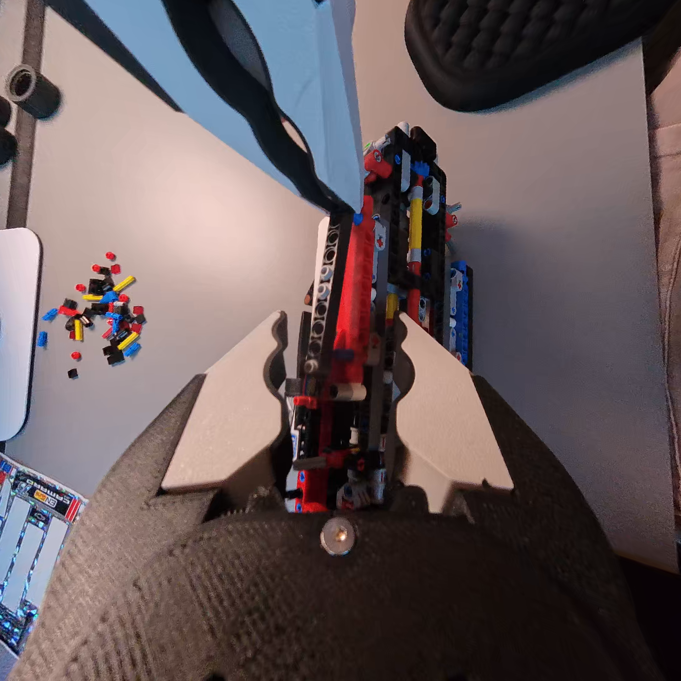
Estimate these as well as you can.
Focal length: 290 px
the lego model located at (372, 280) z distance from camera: 0.136 meters.
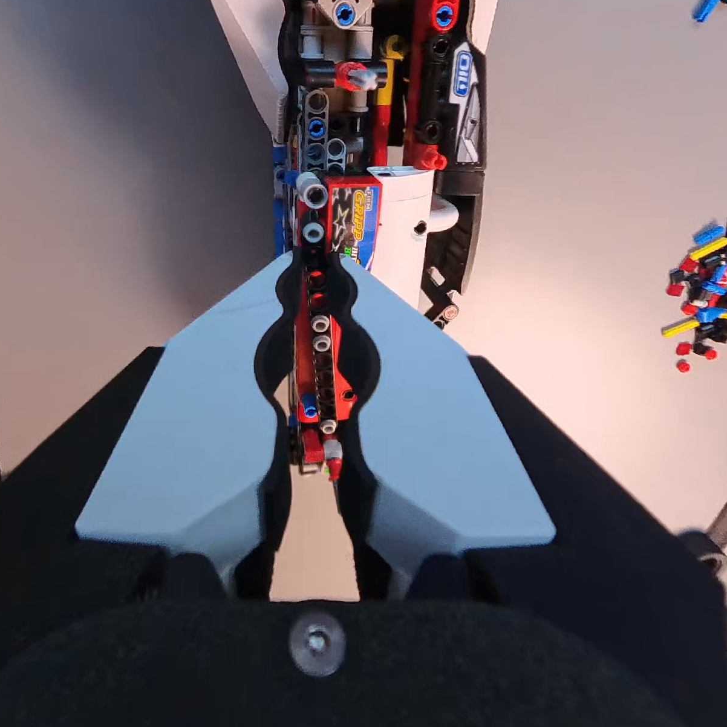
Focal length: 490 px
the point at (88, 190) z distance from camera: 0.233 meters.
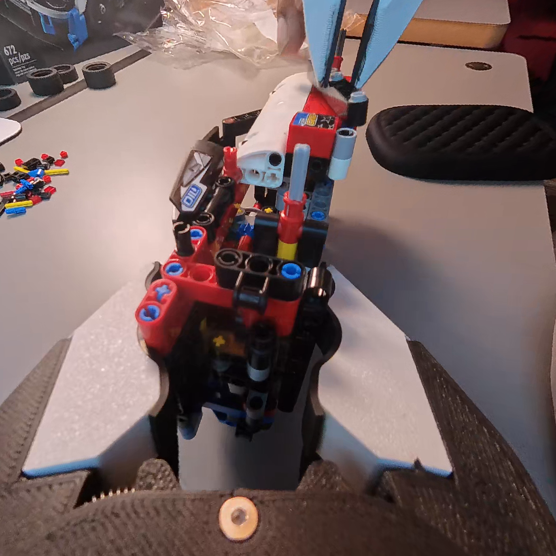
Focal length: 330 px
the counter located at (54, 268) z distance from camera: 0.234 meters.
